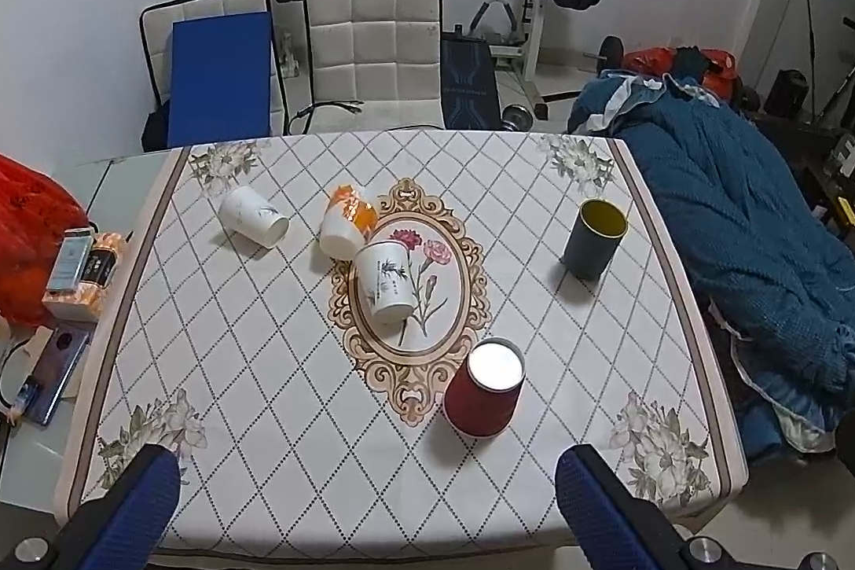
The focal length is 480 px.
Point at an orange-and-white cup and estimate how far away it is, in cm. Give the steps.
Location: (350, 216)
Edges: (335, 259), (361, 189)
Size in the image = √((361 − 335)² + (259 − 189)²) = 75 px
Real size ≈ 10.2 cm
Depth = focal length × real size ÷ size in the image = 480 × 10.2 ÷ 75 = 65.3 cm
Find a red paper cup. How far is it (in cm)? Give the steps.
Location: (481, 398)
Edges: (454, 376), (518, 398)
Size in the image = √((518 − 454)² + (398 − 376)²) = 68 px
Real size ≈ 6.9 cm
Depth = focal length × real size ÷ size in the image = 480 × 6.9 ÷ 68 = 48.7 cm
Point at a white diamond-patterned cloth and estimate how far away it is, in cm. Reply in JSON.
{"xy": [298, 461], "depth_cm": 51.9}
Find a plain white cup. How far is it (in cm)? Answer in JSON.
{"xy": [245, 213], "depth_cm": 65.8}
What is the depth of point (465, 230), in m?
0.698
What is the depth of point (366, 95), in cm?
138.8
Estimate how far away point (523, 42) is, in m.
2.102
